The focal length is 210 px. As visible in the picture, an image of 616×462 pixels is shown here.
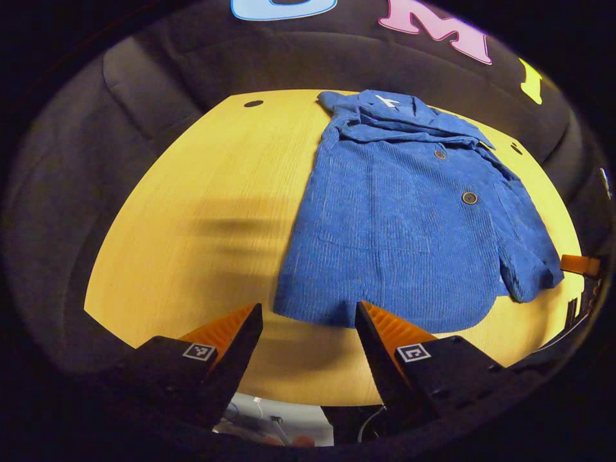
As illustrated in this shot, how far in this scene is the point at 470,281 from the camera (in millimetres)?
163

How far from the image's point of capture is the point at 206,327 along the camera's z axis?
0.10 meters

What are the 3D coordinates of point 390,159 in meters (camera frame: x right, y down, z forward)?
(0.124, -0.123, 0.274)

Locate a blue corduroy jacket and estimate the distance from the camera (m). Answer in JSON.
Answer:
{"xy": [398, 219], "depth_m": 0.215}

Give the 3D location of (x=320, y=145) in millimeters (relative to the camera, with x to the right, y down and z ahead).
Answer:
(19, -145, 284)

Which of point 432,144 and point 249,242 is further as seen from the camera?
point 432,144

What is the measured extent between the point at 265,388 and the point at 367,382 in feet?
0.31

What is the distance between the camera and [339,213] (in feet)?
0.73

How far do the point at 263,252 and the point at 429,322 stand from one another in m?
0.18

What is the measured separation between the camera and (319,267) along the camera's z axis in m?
0.19

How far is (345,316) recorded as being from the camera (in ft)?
0.54

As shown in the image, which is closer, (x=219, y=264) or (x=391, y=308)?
(x=391, y=308)

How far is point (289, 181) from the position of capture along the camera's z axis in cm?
25.7

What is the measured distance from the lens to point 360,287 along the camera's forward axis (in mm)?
178

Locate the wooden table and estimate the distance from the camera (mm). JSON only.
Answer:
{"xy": [200, 212], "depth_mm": 240}

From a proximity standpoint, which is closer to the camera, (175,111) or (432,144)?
(432,144)

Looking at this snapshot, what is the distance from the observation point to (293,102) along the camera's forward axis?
0.42 meters

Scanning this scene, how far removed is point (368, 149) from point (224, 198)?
22.4 cm

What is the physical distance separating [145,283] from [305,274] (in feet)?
0.69
